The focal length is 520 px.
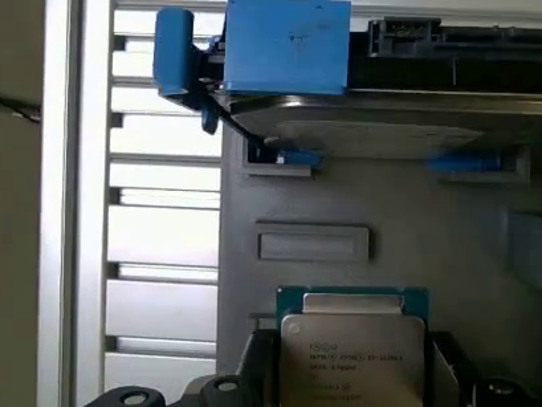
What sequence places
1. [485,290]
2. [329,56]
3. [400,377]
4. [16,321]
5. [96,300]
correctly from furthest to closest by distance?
[16,321] → [96,300] → [485,290] → [400,377] → [329,56]

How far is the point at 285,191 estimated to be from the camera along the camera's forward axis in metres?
0.258

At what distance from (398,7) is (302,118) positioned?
15.4 centimetres

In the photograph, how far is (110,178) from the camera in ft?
0.908

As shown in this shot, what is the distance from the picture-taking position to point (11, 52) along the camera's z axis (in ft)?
3.742

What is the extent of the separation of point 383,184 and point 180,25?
16.9 centimetres

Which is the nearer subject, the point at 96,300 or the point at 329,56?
the point at 329,56

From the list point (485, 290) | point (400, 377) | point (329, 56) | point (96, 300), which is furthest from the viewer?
point (96, 300)

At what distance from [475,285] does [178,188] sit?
0.157 meters

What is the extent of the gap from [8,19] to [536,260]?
1.217 meters

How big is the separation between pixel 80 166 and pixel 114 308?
0.250ft

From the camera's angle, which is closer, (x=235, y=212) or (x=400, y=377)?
(x=400, y=377)

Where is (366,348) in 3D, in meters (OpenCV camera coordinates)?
(0.025, 0.038, 0.135)

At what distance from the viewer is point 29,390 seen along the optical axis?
117.6 cm

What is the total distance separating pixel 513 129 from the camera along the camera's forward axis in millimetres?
137

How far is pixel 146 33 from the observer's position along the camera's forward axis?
0.889ft

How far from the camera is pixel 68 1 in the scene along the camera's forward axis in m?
0.272

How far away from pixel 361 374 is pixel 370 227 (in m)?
0.127

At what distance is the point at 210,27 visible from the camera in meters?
0.267

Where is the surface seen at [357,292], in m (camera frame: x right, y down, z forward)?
(0.024, 0.025, 0.145)

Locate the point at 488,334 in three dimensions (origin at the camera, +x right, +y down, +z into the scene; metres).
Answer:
(0.107, 0.065, 0.250)

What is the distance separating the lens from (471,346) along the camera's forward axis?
0.826ft

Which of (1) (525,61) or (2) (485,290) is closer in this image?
(1) (525,61)
